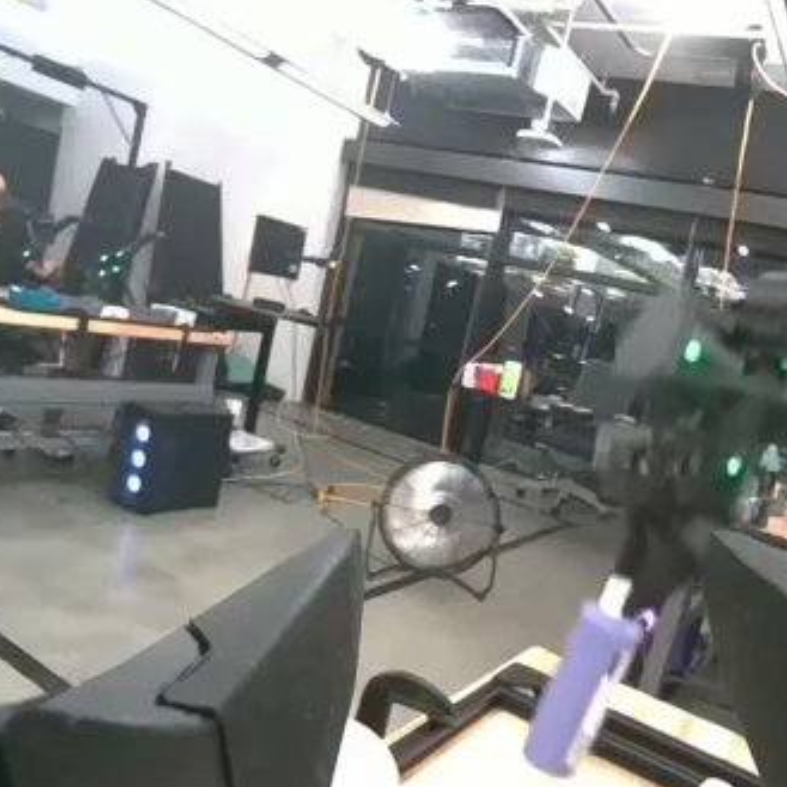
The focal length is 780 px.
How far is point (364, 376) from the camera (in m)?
5.655
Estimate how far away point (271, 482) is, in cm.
456.0
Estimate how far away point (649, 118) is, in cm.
510.2
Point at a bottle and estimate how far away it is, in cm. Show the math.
Pixel: (606, 637)
Opposite edges: (560, 663), (612, 687)
Apparent span = sqrt((612 - 560)**2 + (687 - 663)**2) = 57 px
Real span ~ 4.2 cm
Distance from the camera = focal length * real span / apparent span = 780 * 4.2 / 57 = 57.5 cm
